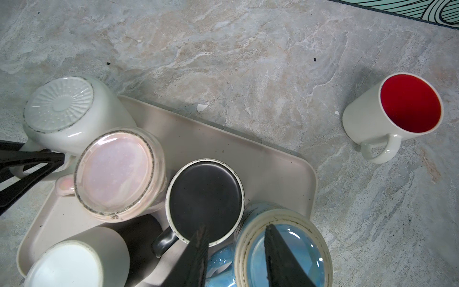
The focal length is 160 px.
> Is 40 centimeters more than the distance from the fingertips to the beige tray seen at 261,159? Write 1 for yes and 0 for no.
1
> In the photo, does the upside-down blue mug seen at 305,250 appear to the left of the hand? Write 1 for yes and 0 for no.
0
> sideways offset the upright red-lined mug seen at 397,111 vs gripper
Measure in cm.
26.3 right
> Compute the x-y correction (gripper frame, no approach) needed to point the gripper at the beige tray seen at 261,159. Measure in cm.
4.5 right, 6.0 down
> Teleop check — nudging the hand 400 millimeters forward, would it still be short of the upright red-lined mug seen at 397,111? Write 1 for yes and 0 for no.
0
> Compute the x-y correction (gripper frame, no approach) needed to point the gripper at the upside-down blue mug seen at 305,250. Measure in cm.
6.0 right, 5.1 down
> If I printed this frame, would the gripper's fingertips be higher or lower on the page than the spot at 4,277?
higher
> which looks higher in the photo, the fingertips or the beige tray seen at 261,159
the beige tray seen at 261,159
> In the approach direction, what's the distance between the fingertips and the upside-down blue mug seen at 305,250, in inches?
0.9
